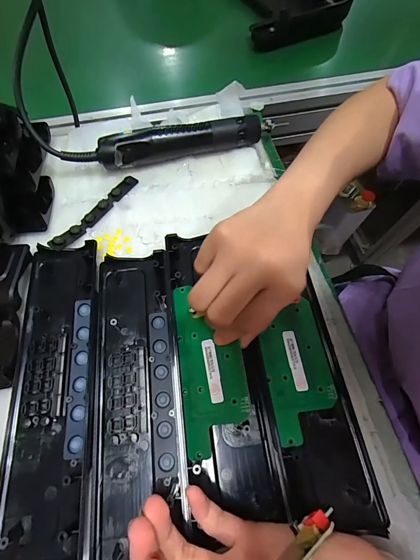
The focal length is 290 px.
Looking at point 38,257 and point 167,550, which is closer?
point 167,550

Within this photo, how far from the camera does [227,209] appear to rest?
1.081 feet

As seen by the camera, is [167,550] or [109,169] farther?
[109,169]

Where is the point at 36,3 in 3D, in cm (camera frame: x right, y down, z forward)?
(-16.1, -25.6, 25.1)

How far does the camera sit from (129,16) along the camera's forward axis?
89.8 cm

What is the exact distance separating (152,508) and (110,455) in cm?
7.0

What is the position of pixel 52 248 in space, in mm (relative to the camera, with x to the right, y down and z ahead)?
(-162, -33, 286)

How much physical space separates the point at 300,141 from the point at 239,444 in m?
0.463

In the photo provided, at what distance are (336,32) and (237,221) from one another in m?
0.517

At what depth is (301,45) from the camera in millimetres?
487

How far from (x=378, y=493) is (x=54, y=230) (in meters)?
0.368

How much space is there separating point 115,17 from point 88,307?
1.128 metres

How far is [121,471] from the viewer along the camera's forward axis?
0.725 ft

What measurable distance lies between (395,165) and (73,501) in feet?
1.366

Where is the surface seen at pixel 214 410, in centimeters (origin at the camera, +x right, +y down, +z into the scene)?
(0.2, 10.0, 22.7)

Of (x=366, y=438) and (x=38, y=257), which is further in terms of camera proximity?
(x=38, y=257)

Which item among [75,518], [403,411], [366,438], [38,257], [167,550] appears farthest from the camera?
[403,411]

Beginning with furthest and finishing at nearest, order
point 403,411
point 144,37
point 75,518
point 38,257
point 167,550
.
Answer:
point 144,37 > point 403,411 > point 38,257 > point 75,518 > point 167,550

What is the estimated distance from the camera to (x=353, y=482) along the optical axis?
219mm

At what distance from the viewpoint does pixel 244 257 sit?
191 mm

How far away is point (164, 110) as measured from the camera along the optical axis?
15.86 inches

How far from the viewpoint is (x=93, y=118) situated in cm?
40.3

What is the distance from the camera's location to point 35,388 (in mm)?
237
